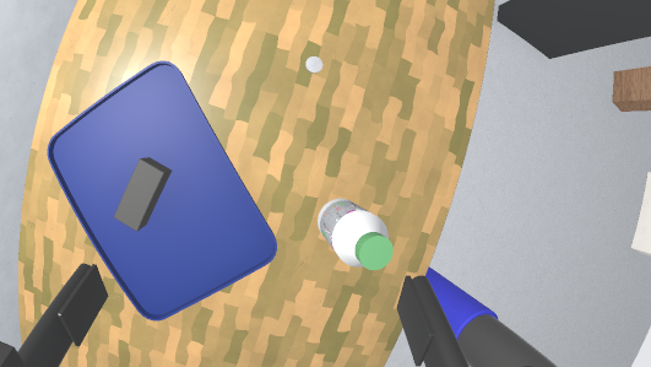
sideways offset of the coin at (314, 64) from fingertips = right by 0.04 m
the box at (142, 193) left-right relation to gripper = left
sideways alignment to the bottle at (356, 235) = right by 0.07 m
